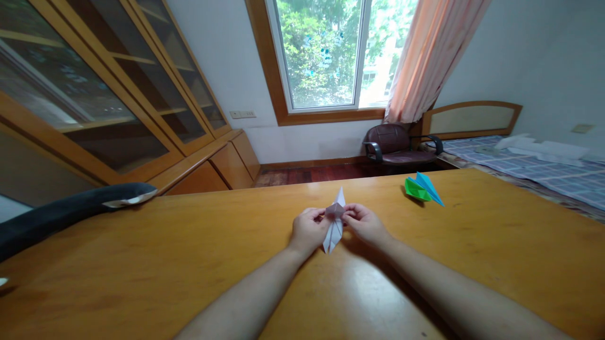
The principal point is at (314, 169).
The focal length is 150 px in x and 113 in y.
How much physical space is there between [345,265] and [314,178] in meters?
1.495

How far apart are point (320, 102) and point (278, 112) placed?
4.282 metres

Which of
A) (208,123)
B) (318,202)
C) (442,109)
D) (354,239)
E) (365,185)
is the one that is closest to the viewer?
(354,239)

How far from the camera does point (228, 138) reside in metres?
1.314

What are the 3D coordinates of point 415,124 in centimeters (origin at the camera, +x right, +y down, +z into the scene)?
(115.3, -68.3, 168.5)

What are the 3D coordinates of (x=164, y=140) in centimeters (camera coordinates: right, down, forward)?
(-80.2, -21.1, 78.7)

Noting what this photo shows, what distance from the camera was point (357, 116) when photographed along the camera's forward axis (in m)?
1.634

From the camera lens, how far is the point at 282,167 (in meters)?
1.981

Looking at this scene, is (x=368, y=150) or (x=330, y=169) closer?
(x=368, y=150)

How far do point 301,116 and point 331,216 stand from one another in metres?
1.526

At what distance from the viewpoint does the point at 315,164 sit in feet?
6.542

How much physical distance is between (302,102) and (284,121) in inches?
165.97

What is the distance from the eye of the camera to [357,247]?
34.5cm

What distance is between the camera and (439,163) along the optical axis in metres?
1.417

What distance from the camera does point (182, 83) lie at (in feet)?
3.121

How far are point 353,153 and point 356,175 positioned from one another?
376 mm

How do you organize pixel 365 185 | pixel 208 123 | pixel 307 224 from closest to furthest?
pixel 307 224 → pixel 365 185 → pixel 208 123

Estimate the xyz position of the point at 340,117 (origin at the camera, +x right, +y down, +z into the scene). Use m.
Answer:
(0.288, -0.767, 1.626)

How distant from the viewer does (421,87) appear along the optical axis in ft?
4.488

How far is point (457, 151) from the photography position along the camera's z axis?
138.6 cm

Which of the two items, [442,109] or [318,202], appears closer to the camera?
[318,202]

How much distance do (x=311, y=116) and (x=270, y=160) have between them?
901 mm

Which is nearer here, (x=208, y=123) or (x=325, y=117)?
(x=208, y=123)
